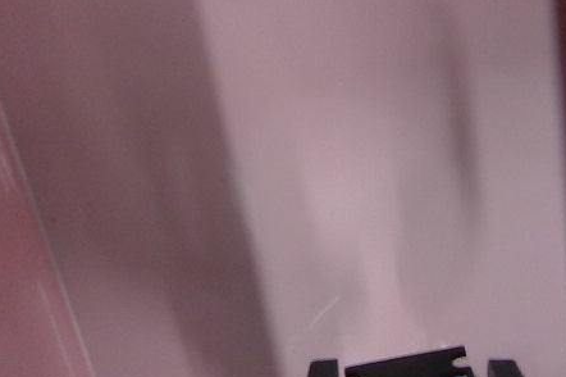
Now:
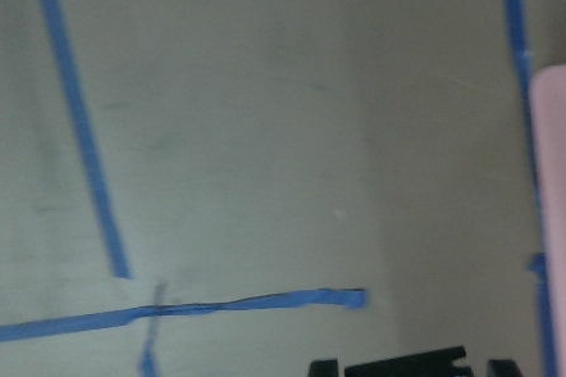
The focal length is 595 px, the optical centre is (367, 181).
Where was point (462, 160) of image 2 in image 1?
out of view
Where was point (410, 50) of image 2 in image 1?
out of view
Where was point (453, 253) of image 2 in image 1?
out of view
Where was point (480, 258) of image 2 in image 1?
out of view
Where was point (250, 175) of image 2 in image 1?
out of view
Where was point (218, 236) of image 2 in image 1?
out of view
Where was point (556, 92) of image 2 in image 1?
out of view
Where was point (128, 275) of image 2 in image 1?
out of view
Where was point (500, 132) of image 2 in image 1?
out of view
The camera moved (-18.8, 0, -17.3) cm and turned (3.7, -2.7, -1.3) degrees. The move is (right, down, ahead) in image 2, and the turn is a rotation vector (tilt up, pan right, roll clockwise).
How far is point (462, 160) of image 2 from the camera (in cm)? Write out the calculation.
Same point in image 1: out of view, so can't triangulate
Depth by eye ≈ 32.5 cm
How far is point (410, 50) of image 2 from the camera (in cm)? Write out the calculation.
Same point in image 1: out of view, so can't triangulate
Depth by eye ≈ 31.1 cm
